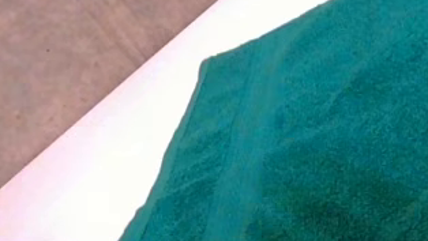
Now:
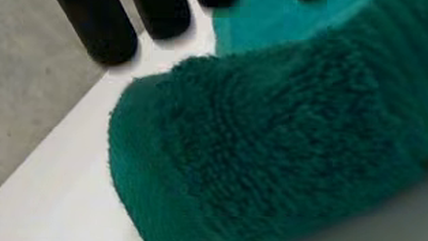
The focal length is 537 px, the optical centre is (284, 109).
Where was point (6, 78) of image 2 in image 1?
[67, 67]
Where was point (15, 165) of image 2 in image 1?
[66, 128]
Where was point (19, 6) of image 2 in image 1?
[82, 17]
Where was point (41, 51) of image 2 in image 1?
[93, 50]
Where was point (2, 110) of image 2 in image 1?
[61, 89]
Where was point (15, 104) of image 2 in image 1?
[71, 86]
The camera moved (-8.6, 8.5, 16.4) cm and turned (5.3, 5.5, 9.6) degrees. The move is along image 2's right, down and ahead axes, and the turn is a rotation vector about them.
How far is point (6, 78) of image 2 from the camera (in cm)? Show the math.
In image 1: (67, 67)
Lens distortion: small
Corrected for the turn = (67, 67) rotated by (-5.3, -5.5, -9.6) degrees = (5, 159)
Parallax in y = 159 - 78 = 81 px
Pixels from centre = 159 - 109 = 50 px
Depth = (focal length * move down - pixels from centre * move ahead) / parallax = (537 * 8.5 - 50 * 16.4) / 81 = (4564.5 - 820) / 81 = 3744.5 / 81 = 46.2 cm
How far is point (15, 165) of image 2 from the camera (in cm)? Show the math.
In image 1: (66, 128)
Lens distortion: small
Corrected for the turn = (66, 128) rotated by (-5.3, -5.5, -9.6) degrees = (12, 223)
Parallax in y = 223 - 165 = 58 px
Pixels from centre = 223 - 109 = 114 px
Depth = (focal length * move down - pixels from centre * move ahead) / parallax = (537 * 8.5 - 114 * 16.4) / 58 = (4564.5 - 1869.6) / 58 = 2694.9 / 58 = 46.5 cm
